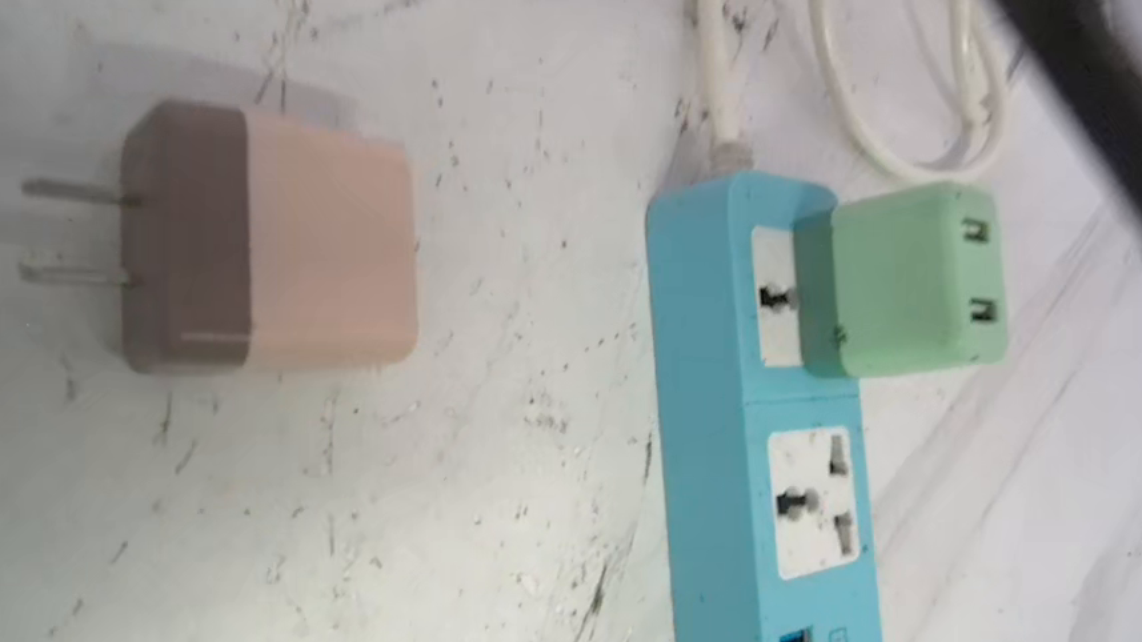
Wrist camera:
Facing the same way as the lens, would the blue power strip be off to your right or left?
Answer:
right
To retreat from the blue power strip, should a gripper at the image's centre head left or right in the picture?
Answer:
left
If this photo were flipped left to right, which half would the green plug appear in, left or right?
Answer:
left
